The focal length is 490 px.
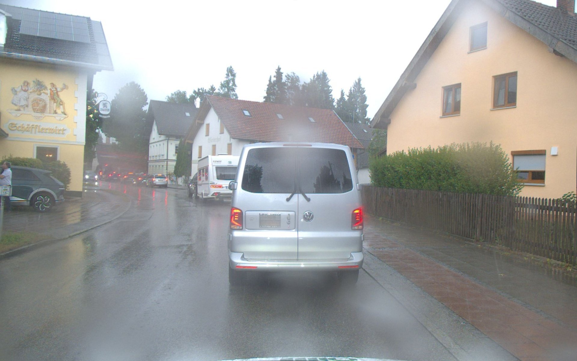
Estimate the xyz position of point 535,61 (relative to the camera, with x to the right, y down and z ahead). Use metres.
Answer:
(8.11, -3.68, 16.22)

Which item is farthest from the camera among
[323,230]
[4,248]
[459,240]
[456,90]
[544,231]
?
[456,90]

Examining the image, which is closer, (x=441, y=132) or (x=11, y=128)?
(x=441, y=132)

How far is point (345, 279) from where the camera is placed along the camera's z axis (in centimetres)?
621

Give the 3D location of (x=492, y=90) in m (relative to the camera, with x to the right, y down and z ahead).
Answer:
(7.31, -3.05, 17.82)

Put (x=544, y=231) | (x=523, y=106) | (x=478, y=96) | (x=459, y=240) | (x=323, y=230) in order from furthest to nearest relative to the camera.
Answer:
(x=478, y=96)
(x=523, y=106)
(x=459, y=240)
(x=544, y=231)
(x=323, y=230)

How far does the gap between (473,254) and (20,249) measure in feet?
29.9

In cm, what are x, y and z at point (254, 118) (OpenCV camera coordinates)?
(-401, -589, 5037)

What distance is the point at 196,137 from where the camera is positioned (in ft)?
183

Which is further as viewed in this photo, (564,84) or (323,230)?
(564,84)

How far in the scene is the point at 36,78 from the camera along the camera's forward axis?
25.1 metres

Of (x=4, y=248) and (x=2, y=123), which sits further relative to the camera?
(x=2, y=123)

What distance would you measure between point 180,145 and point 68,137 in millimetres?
36574

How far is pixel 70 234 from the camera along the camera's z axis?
13362 mm

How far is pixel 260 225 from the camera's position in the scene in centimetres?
620

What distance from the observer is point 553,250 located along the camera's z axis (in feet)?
27.5

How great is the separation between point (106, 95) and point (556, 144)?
22021 millimetres

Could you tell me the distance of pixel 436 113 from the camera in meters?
20.4

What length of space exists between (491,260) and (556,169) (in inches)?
335

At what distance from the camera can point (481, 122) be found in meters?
18.2

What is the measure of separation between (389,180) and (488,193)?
596cm

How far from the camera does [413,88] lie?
71.5ft

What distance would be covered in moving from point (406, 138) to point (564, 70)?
303 inches
